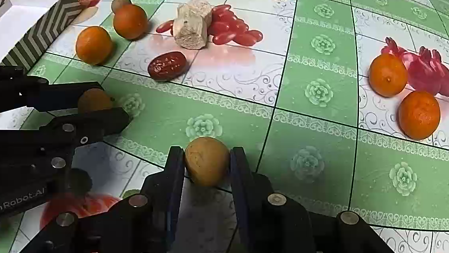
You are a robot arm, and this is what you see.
Q1. Which image half, right or left, should the arm drop a lid in so it shares a side with the brown round fruit near (93, 99)?
A1. left

Q2. In the picture, if the brown round fruit near (93, 99) slid a little to the left, would the sideways gap between the brown round fruit near (93, 99) and the red date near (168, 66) widen?
A2. yes

